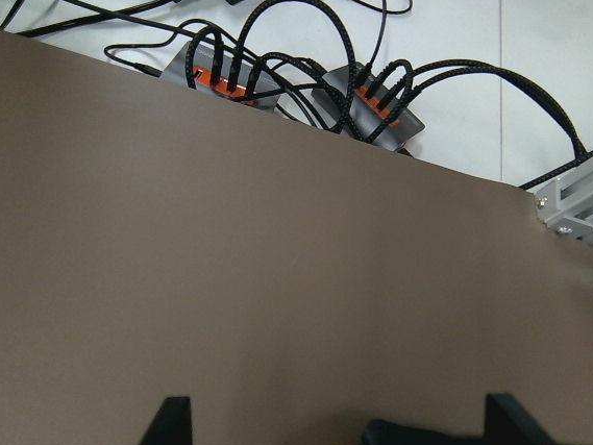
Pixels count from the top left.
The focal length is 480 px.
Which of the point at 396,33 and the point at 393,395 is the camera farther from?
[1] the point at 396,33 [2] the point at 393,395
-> [1]
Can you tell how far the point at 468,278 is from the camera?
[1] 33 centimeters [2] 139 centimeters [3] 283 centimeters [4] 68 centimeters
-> [1]
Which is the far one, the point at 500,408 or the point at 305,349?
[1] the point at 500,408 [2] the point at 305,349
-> [2]
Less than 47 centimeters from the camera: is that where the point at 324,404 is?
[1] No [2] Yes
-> [2]
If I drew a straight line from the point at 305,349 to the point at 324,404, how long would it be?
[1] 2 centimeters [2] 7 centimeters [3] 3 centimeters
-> [3]
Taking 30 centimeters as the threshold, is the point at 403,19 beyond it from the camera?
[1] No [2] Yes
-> [2]
